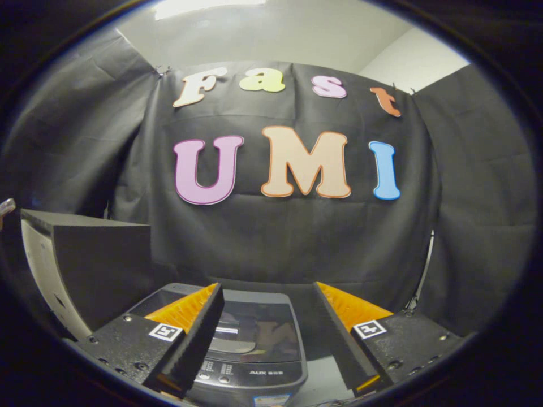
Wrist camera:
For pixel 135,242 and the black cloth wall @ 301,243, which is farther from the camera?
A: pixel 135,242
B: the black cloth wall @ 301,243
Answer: B
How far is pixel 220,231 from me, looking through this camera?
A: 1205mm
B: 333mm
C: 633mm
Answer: C
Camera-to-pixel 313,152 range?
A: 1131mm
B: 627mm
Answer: B
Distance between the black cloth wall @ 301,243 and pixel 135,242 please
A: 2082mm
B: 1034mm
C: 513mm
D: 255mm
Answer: C
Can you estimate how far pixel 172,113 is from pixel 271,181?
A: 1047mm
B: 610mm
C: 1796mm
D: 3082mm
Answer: B
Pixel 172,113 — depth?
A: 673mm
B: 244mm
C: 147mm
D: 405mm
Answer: A
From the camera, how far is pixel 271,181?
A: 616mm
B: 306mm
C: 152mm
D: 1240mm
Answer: A
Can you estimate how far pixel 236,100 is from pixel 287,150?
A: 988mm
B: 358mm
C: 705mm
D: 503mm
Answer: B
